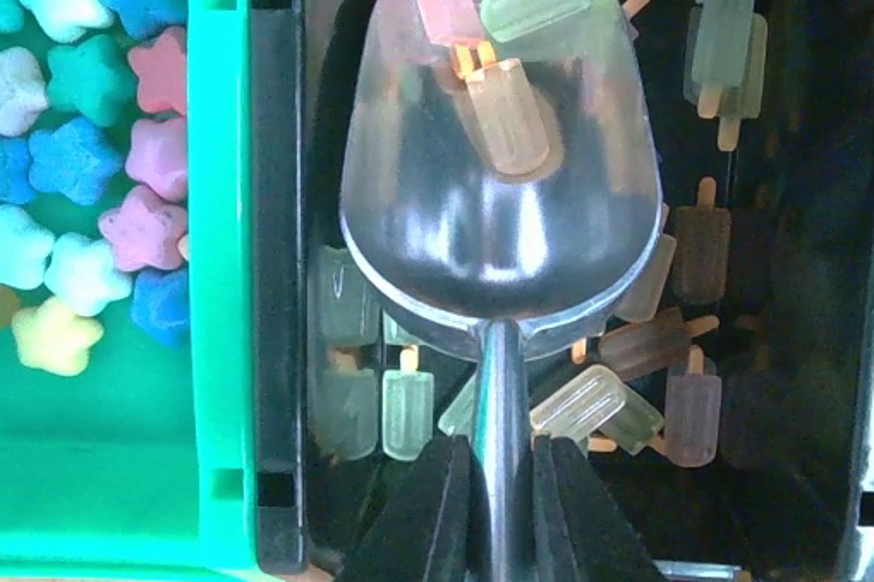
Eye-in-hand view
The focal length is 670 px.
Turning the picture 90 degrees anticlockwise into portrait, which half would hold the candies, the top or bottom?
bottom

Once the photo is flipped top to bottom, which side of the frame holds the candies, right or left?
left

